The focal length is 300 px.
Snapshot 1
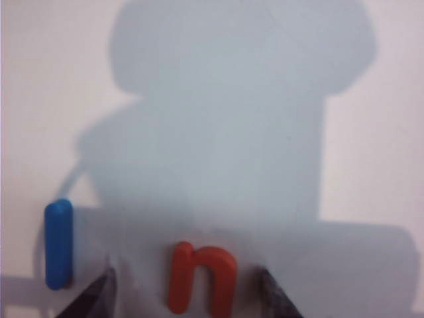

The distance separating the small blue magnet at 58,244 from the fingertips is 45 mm.
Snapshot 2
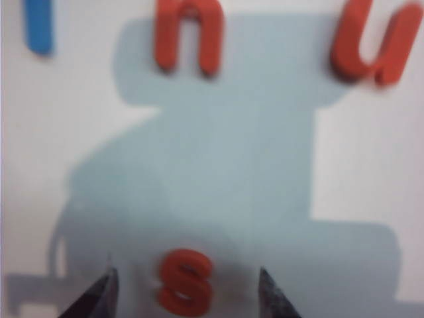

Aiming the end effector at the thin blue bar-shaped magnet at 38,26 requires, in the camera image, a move up.
